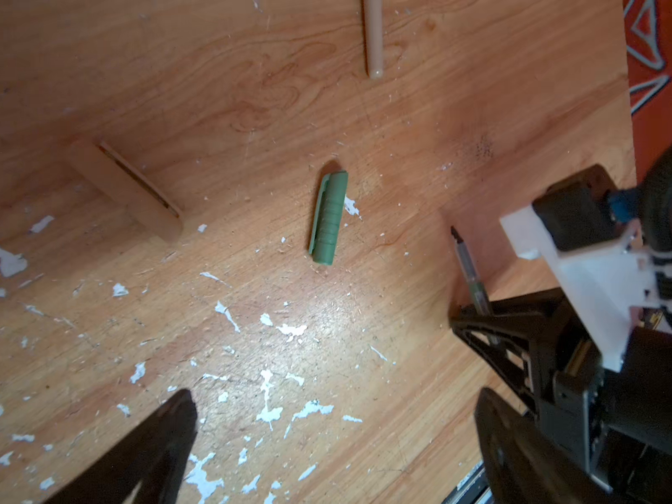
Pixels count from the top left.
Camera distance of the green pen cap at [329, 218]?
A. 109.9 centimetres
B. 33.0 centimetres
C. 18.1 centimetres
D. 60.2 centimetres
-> C. 18.1 centimetres
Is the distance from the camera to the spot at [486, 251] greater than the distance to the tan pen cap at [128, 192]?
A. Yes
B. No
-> A. Yes
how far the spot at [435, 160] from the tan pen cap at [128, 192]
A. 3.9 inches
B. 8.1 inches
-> B. 8.1 inches
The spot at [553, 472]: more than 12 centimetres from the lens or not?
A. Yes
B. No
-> B. No
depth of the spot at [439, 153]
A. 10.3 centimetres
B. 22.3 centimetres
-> B. 22.3 centimetres
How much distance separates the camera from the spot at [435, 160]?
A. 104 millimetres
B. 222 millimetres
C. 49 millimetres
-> B. 222 millimetres
